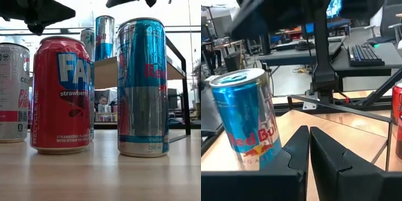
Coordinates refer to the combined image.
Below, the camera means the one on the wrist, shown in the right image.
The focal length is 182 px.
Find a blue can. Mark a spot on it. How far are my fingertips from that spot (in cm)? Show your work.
Where the fingertips would meet: at (309, 133), depth ~ 11.0 cm
Blue can: at (247, 124), depth ~ 16.6 cm
Ahead = object depth - fingertip depth = 16.6 - 11.0 = 5.6 cm
Right of the fingertips ~ -5.2 cm
Down from the fingertips ~ 0.1 cm
Total distance = sqrt(ahead**2 + right**2 + down**2) = sqrt(5.6**2 + (-5.2)**2 + 0.1**2) = 7.6 cm
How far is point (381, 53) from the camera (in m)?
1.017
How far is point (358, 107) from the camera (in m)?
0.626
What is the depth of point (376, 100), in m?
0.610
